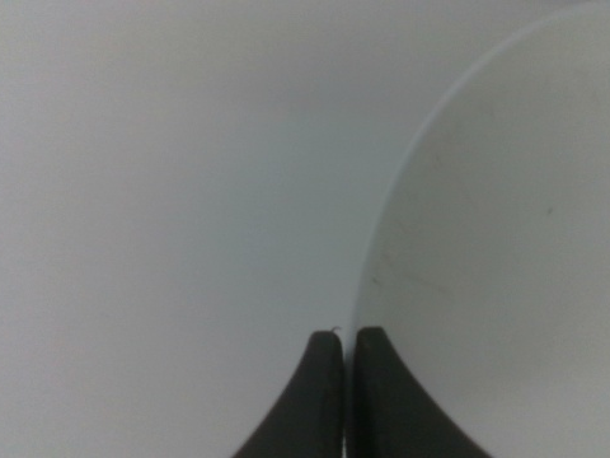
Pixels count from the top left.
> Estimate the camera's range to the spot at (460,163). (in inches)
5.9
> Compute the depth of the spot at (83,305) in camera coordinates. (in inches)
8.7
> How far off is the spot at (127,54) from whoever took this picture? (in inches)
9.4
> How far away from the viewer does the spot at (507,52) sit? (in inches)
5.9
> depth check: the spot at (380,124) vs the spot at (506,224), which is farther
spot at (380,124)
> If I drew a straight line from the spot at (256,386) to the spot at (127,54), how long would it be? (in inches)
5.6
